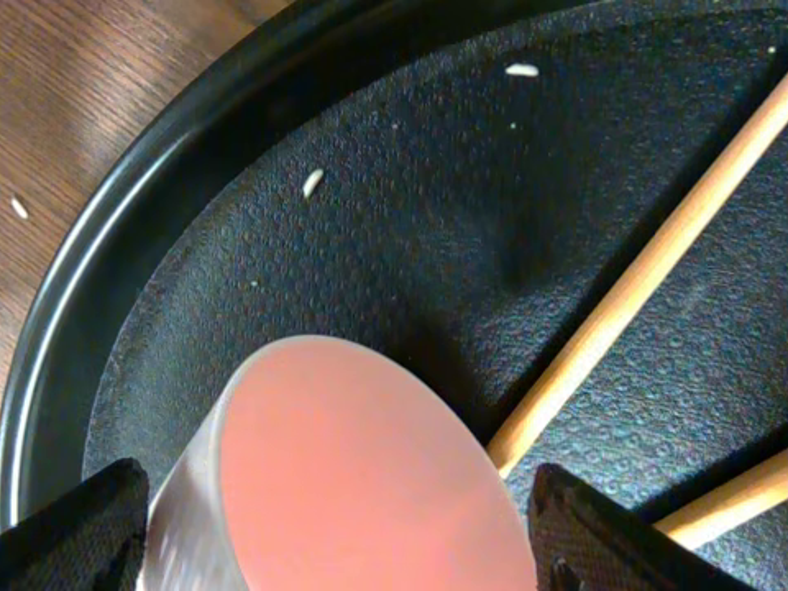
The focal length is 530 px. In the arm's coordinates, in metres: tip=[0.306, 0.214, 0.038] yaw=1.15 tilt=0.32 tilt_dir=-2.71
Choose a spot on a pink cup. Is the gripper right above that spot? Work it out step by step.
Pink cup: at (334, 491)
Where the gripper would land: (344, 467)
Gap right in the picture ≈ -0.001 m
Gap up in the picture ≈ -0.004 m
Picture right, in the arm's axes = (cos(yaw), sin(yaw)) = (cos(1.15), sin(1.15)) = (0.408, 0.913)
Picture up, in the arm's axes = (-sin(yaw), cos(yaw)) = (-0.913, 0.408)
Move = gap right × picture right + gap up × picture up = -0.001 × (0.408, 0.913) + (-0.004) × (-0.913, 0.408) = (0.003, -0.003) m
Goal = tip + move = (0.306, 0.214) + (0.003, -0.003) = (0.309, 0.211) m
Length of the move = √(0.003² + (-0.003)²) = 0.004 m
Lined up (within 0.02 m)? 0.004 < 0.02, so yes
